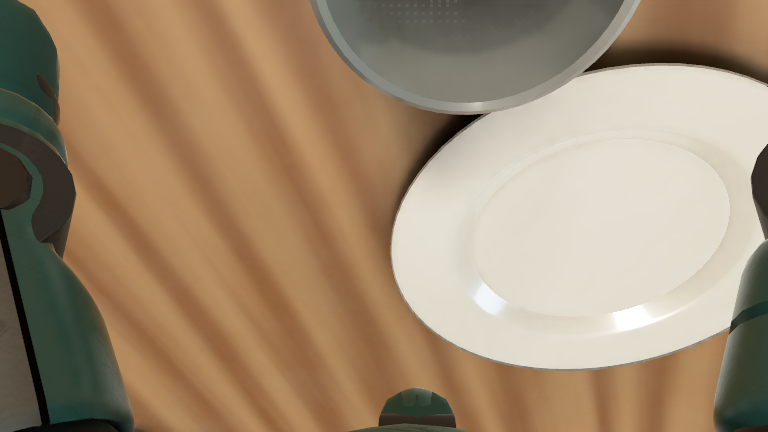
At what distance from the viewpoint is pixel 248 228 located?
33.1 centimetres

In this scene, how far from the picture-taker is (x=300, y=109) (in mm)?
277

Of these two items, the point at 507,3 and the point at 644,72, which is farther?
the point at 644,72

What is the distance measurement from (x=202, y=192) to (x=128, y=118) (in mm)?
52

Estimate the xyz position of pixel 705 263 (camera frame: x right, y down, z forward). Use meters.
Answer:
(0.178, 0.026, 0.332)

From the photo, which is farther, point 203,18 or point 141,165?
point 141,165

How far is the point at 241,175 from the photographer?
30.5cm

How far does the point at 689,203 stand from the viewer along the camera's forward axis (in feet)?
0.994

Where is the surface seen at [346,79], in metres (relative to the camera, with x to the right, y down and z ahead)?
(-0.017, -0.060, 0.266)

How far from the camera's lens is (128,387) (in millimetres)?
447

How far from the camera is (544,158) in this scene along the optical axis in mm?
285

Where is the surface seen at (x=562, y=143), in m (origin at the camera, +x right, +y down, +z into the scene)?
(0.081, -0.033, 0.273)

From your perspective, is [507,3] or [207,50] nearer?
[507,3]

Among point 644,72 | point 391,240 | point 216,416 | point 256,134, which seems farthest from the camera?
point 216,416

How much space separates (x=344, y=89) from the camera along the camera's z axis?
0.269 metres

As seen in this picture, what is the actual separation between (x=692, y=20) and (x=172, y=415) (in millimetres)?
442

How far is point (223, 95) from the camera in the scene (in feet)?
0.896

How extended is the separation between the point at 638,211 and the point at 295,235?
0.182m

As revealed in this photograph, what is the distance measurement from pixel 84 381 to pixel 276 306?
32.0 cm

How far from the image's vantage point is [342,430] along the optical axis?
484 mm

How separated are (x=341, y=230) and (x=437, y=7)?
0.481 ft

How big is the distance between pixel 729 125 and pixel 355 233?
187 millimetres

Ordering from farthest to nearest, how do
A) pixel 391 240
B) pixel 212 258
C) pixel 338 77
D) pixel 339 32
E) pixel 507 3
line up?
pixel 212 258 > pixel 391 240 > pixel 338 77 > pixel 507 3 > pixel 339 32
